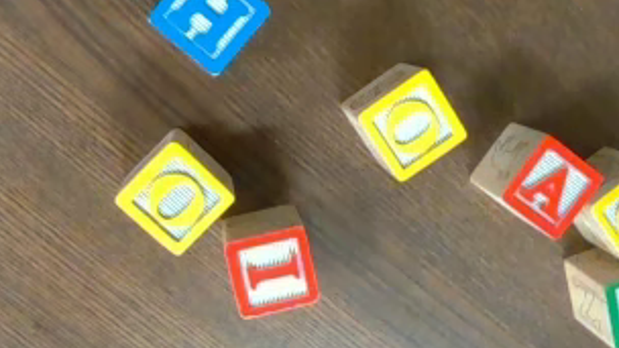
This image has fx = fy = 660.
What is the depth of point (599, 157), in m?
0.27
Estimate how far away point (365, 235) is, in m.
0.27
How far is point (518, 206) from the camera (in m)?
0.24
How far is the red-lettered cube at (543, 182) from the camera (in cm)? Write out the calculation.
True size ≈ 4.0 cm
Opposite edges: (493, 145), (579, 210)
Size in pixels = √((579 − 493)² + (210 − 145)²) = 108 px
Distance = focal length × true size ÷ size in pixels = 660 × 4.0 ÷ 108 = 24.4 cm
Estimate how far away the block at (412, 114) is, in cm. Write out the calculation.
True size ≈ 3.2 cm
Opposite edges: (366, 146), (442, 95)
Size in pixels = √((442 − 366)² + (146 − 95)²) = 92 px
Distance = focal length × true size ÷ size in pixels = 660 × 3.2 ÷ 92 = 23.0 cm
